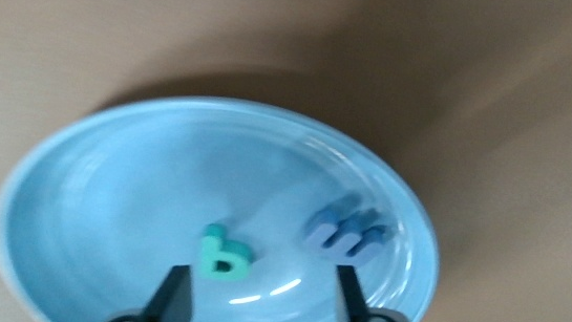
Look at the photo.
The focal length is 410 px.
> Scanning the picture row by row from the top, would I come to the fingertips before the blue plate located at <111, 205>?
no
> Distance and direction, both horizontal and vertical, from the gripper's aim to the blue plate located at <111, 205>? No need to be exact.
0.07 m to the left and 0.03 m up
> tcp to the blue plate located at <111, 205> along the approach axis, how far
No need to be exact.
0.03 m
